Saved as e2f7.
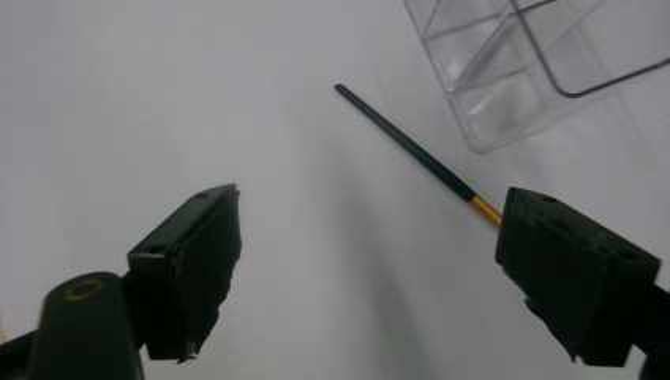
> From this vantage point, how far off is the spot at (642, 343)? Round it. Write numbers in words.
six centimetres
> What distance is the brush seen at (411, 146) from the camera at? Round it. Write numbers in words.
twenty-one centimetres
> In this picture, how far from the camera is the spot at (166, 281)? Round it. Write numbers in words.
six centimetres
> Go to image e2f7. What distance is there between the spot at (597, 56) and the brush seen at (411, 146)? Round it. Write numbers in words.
fourteen centimetres
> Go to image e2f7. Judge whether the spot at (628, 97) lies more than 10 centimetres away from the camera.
yes
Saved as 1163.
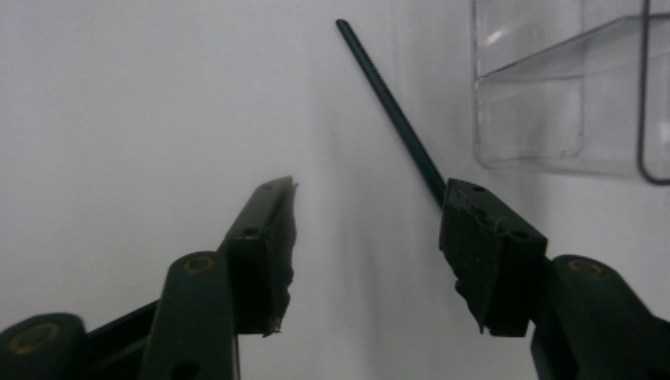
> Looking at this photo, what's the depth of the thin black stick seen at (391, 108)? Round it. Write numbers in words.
sixteen centimetres
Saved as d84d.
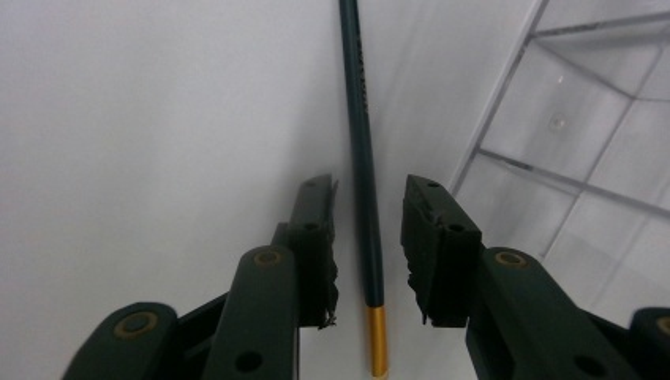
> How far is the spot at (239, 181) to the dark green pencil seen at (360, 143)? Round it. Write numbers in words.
four centimetres
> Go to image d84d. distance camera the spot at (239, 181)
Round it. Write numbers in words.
eleven centimetres
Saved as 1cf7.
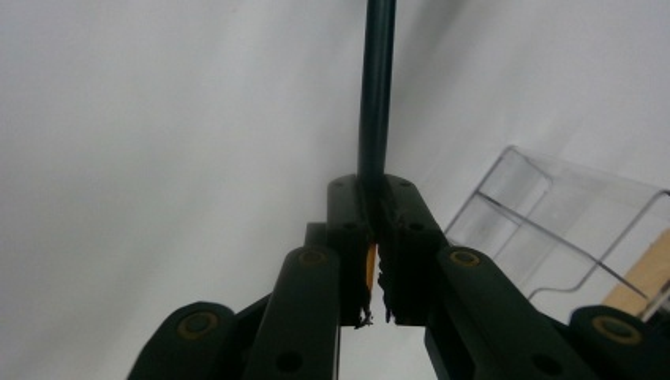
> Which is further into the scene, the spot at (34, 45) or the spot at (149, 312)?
the spot at (149, 312)
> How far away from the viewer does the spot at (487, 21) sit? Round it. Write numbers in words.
twenty-one centimetres
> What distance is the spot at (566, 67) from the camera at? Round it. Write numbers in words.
twenty-four centimetres
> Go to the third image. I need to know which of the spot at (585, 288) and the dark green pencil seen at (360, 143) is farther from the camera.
the spot at (585, 288)
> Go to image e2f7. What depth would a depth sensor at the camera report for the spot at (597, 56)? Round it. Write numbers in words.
twenty-two centimetres
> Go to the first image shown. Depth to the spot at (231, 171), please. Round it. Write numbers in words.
twenty-one centimetres
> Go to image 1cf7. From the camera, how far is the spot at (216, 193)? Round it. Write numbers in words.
twenty-one centimetres
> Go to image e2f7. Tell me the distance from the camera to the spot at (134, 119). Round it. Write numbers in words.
twenty-two centimetres
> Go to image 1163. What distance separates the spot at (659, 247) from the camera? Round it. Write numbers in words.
nineteen centimetres
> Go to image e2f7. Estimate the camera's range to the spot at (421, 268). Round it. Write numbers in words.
twenty centimetres
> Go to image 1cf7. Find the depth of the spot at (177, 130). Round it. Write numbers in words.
twenty centimetres
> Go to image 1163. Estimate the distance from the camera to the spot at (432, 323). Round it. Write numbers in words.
eighteen centimetres
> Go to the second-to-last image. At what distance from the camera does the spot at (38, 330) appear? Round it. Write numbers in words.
eleven centimetres
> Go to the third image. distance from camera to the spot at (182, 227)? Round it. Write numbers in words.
eleven centimetres
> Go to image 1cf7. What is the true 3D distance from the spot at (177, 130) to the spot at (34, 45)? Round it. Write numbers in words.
seven centimetres
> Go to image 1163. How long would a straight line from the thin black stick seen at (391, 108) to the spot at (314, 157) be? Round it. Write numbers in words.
four centimetres
